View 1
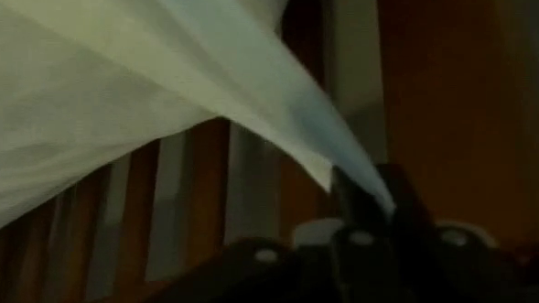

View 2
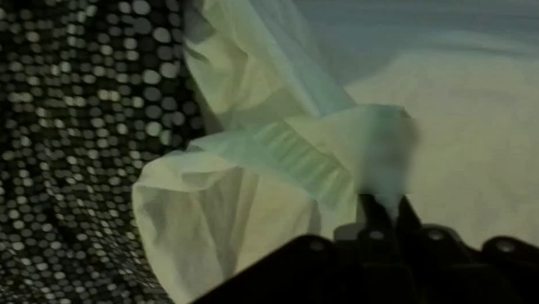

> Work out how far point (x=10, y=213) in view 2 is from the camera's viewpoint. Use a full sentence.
The depth of point (x=10, y=213) in view 2 is 45.3 centimetres.
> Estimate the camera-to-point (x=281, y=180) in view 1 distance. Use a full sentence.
From where the picture was taken, point (x=281, y=180) in view 1 is about 42.9 centimetres away.
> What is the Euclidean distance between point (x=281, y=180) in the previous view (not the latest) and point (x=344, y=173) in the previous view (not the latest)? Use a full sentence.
Point (x=281, y=180) in the previous view (not the latest) and point (x=344, y=173) in the previous view (not the latest) are 27.1 centimetres apart.
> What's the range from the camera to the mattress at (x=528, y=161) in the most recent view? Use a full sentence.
Measured from the camera, the mattress at (x=528, y=161) in the most recent view is 37.5 centimetres away.
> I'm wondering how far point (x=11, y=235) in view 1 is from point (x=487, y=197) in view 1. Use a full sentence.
Point (x=11, y=235) in view 1 lies at a distance from point (x=487, y=197) in view 1 of about 58.3 centimetres.
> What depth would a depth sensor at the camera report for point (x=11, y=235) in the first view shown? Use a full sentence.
The depth of point (x=11, y=235) in the first view shown is 74.0 centimetres.
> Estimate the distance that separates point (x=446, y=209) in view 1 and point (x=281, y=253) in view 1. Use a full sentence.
Measured in 3D, the distance from point (x=446, y=209) in view 1 to point (x=281, y=253) in view 1 is 21.8 centimetres.
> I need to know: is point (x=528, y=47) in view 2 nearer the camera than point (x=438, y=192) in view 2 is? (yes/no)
Yes
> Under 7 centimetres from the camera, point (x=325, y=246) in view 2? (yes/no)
No
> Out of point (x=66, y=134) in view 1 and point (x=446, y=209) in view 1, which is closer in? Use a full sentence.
Measured from the camera, the closer of point (x=66, y=134) in view 1 and point (x=446, y=209) in view 1 is point (x=446, y=209) in view 1.
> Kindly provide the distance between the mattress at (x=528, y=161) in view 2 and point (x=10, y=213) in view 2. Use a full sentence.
The mattress at (x=528, y=161) in view 2 and point (x=10, y=213) in view 2 sit about 51.5 centimetres from each other.
